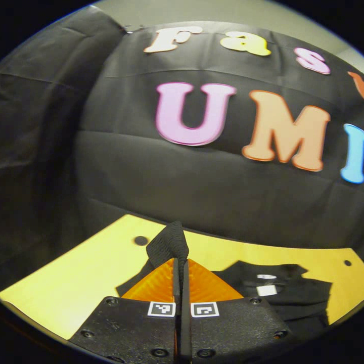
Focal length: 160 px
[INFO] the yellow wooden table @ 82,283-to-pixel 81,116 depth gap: 452 millimetres.
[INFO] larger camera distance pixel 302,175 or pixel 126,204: Pixel 126,204.
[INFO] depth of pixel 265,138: 469 millimetres.
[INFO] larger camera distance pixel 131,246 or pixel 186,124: Pixel 186,124.
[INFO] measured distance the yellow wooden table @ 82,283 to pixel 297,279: 520 millimetres.
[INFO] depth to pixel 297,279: 257 millimetres.
